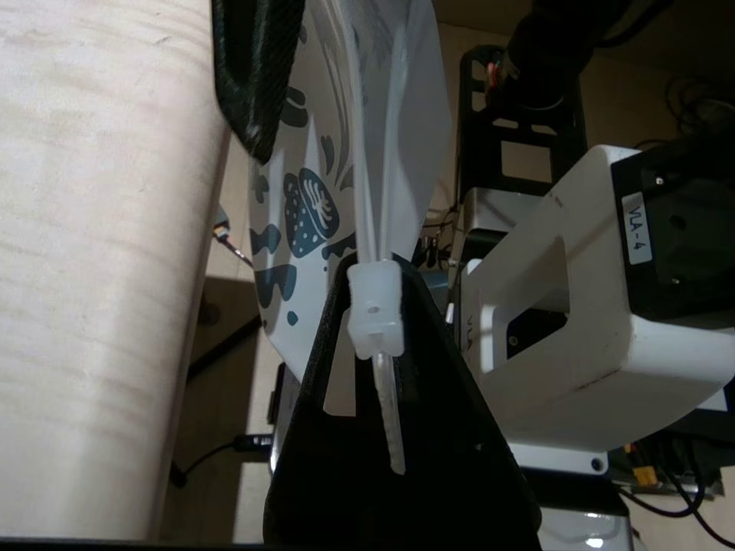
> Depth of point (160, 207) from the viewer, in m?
0.27 m
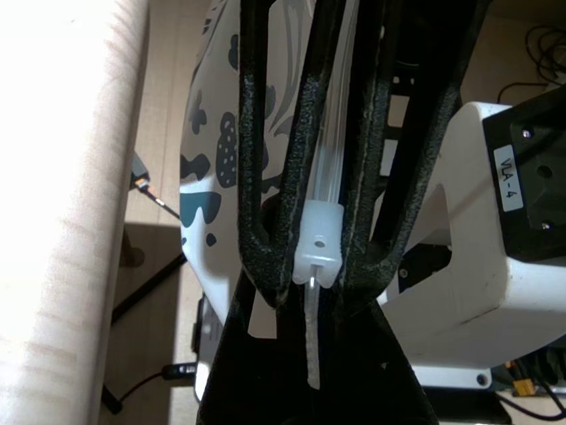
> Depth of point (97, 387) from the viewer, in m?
0.24 m
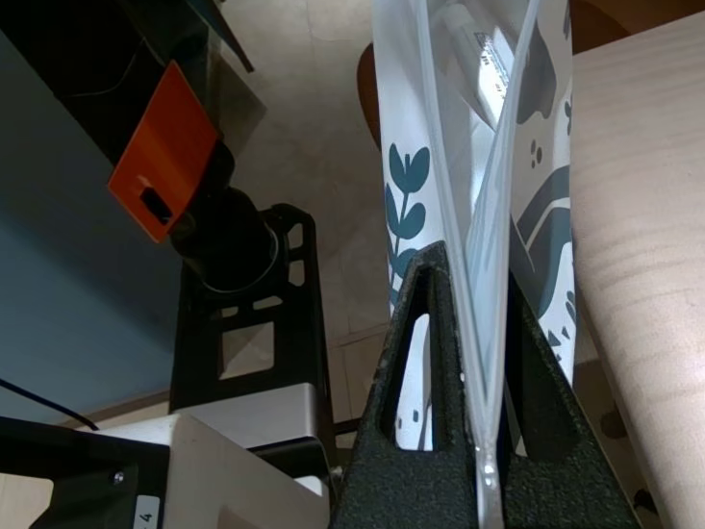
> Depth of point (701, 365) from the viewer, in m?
0.28 m
